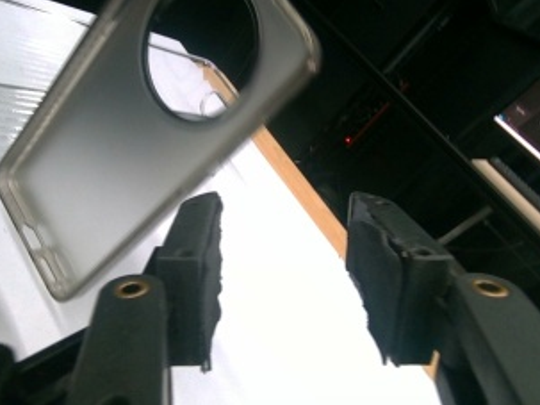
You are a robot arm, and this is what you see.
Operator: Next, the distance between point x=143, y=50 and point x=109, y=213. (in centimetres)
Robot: 7.2 cm
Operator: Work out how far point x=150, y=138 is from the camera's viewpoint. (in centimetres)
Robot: 15.6 cm
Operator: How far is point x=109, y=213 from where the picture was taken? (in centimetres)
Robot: 17.2 cm
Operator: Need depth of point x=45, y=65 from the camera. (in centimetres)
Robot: 33.4 cm
